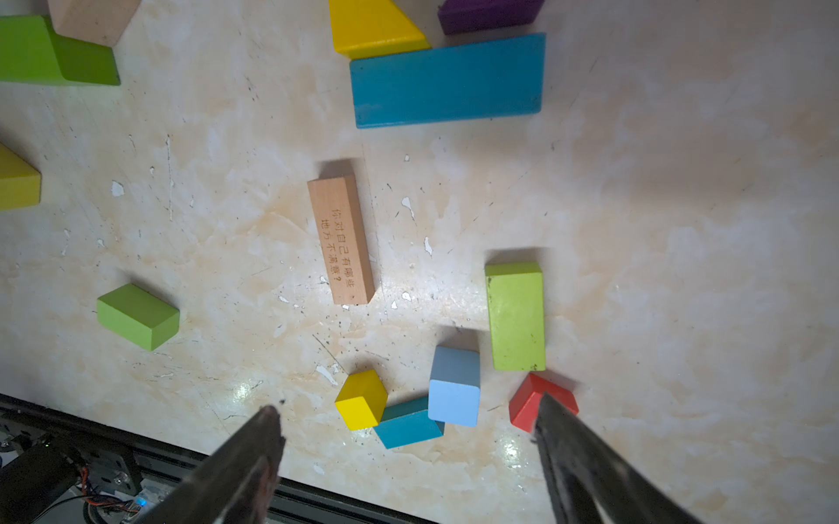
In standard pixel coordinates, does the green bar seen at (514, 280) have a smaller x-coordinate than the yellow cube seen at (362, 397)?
No
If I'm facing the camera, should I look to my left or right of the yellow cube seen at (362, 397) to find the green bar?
Left
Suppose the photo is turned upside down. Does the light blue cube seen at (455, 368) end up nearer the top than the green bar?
Yes
